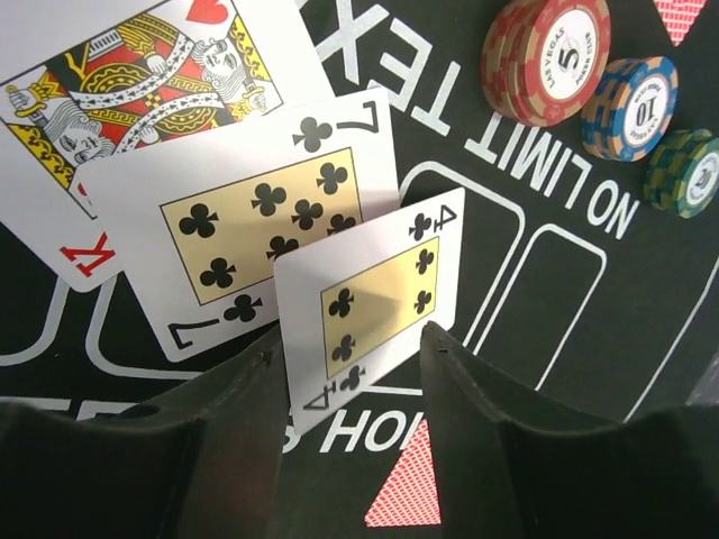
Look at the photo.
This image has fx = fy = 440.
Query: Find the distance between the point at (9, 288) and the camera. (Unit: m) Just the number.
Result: 0.106
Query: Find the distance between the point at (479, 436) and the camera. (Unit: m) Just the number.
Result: 0.075
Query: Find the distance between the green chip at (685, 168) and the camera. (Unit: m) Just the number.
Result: 0.206
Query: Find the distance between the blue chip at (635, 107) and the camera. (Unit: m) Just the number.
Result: 0.172
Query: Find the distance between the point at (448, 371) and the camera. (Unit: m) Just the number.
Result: 0.100
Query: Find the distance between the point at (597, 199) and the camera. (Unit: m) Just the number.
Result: 0.211
